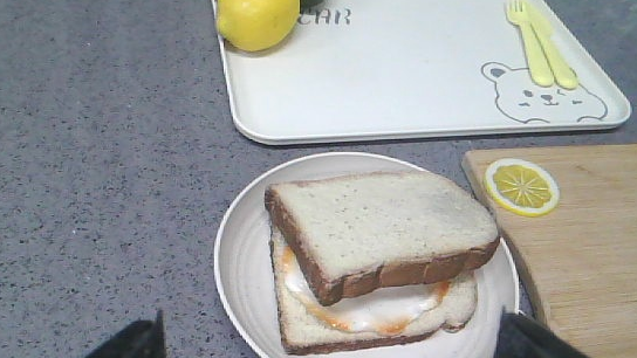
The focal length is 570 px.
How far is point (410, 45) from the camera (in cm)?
58.8
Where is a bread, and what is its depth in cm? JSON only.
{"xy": [363, 233], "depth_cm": 35.1}
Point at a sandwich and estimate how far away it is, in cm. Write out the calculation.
Pixel: (378, 250)
Opposite edges: (272, 271), (497, 245)
Apparent span = √((497 − 272)² + (271 − 245)²) = 226 px
Physical span ≈ 14.3 cm
Depth = focal length × physical span ÷ apparent span = 570 × 14.3 ÷ 226 = 36.1 cm
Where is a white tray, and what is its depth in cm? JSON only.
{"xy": [404, 55], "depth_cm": 57.5}
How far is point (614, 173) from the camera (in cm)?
48.2
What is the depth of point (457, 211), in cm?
38.5
